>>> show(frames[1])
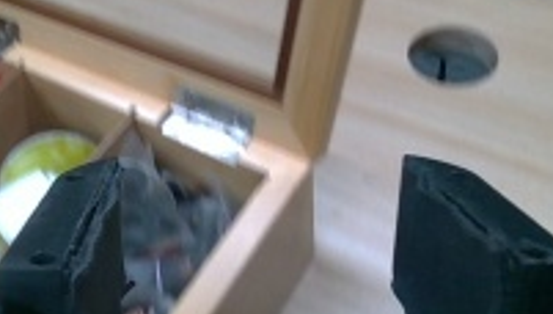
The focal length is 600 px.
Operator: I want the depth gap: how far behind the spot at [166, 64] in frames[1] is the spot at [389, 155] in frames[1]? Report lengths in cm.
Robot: 7.5 centimeters
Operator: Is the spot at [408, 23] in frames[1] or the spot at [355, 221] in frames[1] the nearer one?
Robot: The spot at [355, 221] in frames[1]
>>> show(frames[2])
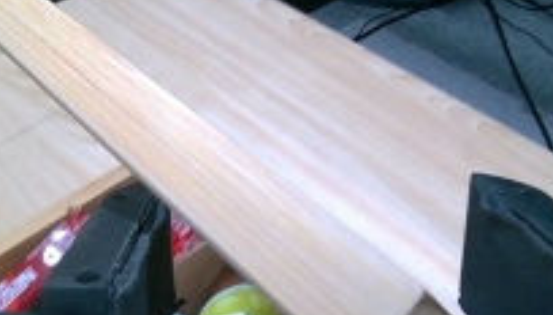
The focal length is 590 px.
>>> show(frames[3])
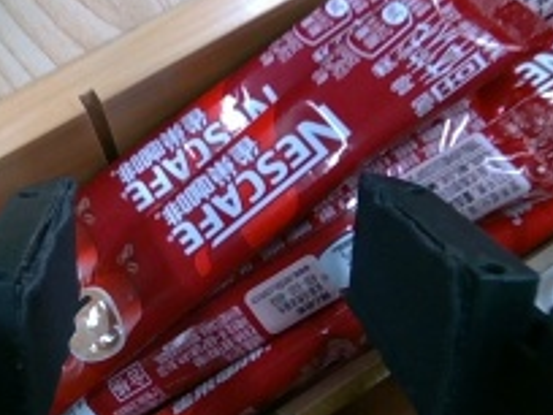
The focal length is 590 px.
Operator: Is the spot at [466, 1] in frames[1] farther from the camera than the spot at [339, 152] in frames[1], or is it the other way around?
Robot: The spot at [466, 1] in frames[1]
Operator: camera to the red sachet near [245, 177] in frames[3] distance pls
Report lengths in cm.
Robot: 11.6 centimeters
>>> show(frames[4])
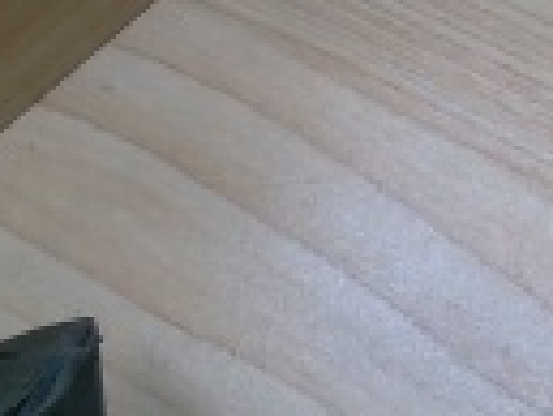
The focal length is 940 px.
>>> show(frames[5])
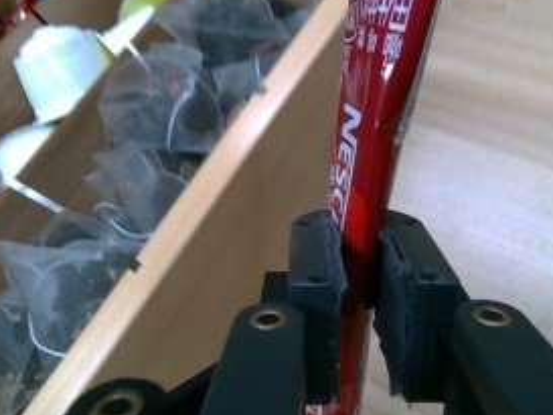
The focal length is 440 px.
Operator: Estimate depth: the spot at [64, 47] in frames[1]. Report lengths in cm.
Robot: 26.7 centimeters
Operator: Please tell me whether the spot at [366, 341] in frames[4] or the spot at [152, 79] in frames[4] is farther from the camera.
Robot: The spot at [152, 79] in frames[4]
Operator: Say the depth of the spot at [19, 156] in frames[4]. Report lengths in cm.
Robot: 13.1 centimeters
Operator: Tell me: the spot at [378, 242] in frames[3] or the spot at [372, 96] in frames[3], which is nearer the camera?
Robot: The spot at [378, 242] in frames[3]
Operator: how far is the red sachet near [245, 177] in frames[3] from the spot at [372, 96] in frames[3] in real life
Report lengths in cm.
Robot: 2.8 centimeters
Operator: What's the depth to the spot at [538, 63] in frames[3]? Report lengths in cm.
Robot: 14.2 centimeters
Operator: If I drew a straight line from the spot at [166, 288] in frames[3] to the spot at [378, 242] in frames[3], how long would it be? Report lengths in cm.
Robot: 4.5 centimeters
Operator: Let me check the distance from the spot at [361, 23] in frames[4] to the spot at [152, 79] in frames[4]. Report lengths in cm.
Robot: 3.2 centimeters
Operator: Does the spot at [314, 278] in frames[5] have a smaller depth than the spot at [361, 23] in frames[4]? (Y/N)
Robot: Y
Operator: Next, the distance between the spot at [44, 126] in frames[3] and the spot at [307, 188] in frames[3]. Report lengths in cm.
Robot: 5.2 centimeters
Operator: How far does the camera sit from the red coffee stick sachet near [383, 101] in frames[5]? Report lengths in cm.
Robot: 7.4 centimeters
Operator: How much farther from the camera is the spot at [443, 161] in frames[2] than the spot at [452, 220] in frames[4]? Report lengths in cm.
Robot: 33.2 centimeters
